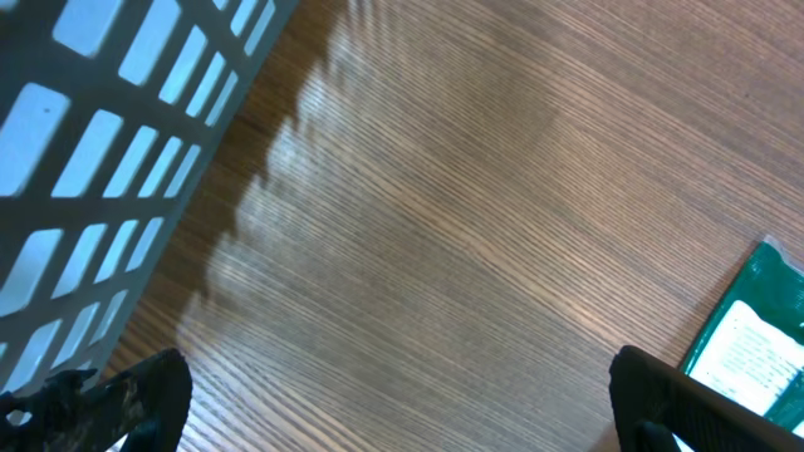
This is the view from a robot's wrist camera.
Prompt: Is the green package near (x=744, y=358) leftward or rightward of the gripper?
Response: right

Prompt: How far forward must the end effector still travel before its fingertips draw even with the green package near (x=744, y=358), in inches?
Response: 4.3 in

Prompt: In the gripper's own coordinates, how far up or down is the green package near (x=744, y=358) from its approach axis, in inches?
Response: down by 4.0 in

